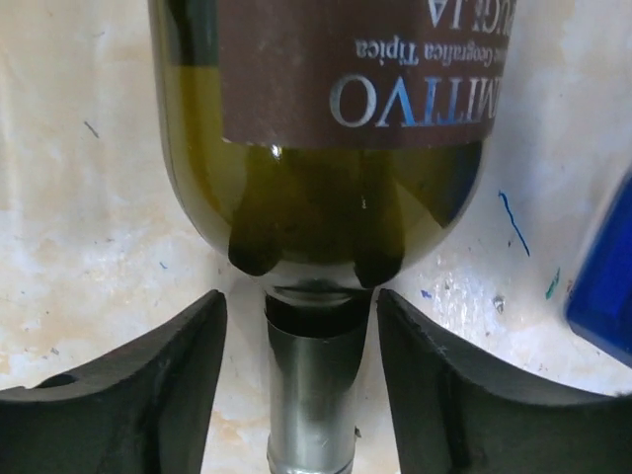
Q1. Need depth of the surface at column 96, row 116 from the camera. Say it as you would aloud.
A1. Fifteen centimetres.

Q2. Give the 3D distance separating the surface at column 244, row 247 and the surface at column 147, row 135. Say it as you would aloud.
A2. Eight centimetres.

Q3. Tell me the distance between the surface at column 91, row 128 and the surface at column 91, row 281. Say it as you would aloud.
A3. Six centimetres.

Q4. Measure how far the surface at column 596, row 322 and the surface at column 96, row 116 are from each other. Say it as you would aloud.
A4. Eighteen centimetres.

Q5. Is it the surface at column 244, row 247 or the surface at column 91, row 281 that's farther from the camera?
A5. The surface at column 91, row 281.

